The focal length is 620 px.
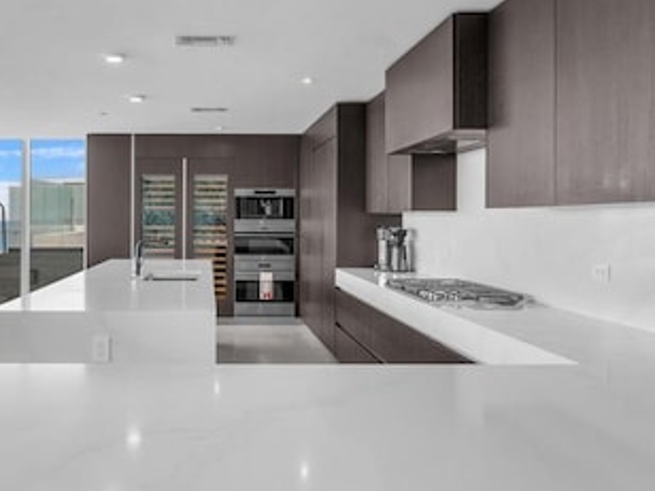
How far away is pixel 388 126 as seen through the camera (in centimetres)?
426

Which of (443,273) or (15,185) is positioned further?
(15,185)

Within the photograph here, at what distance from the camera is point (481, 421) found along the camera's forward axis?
3.94ft

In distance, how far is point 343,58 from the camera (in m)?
4.12

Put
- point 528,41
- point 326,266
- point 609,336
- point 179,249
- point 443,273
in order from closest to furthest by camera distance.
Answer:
point 609,336 → point 528,41 → point 443,273 → point 326,266 → point 179,249

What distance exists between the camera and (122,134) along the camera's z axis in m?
7.38

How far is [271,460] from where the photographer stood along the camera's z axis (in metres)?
0.95

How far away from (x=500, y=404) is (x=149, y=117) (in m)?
5.65

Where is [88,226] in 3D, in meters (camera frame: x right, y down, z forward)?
(-3.01, -0.24, 7.37)

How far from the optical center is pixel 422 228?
5148 millimetres

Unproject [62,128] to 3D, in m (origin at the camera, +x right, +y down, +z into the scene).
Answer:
(-3.08, -1.36, 6.76)

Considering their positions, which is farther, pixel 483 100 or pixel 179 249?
pixel 179 249

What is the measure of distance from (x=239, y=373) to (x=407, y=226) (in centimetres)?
412

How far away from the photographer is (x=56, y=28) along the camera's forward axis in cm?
319

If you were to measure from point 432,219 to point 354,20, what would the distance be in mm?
2009

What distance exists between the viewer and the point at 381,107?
539 cm

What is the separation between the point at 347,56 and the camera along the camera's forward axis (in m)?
4.07

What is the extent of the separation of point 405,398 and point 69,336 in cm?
168

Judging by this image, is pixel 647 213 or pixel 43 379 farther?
pixel 647 213

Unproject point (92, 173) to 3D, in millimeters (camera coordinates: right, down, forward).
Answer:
(-2936, -902, 7330)

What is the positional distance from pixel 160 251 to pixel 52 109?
96.7 inches

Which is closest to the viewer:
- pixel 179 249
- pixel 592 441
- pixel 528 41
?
pixel 592 441

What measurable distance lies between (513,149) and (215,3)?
1.54 metres
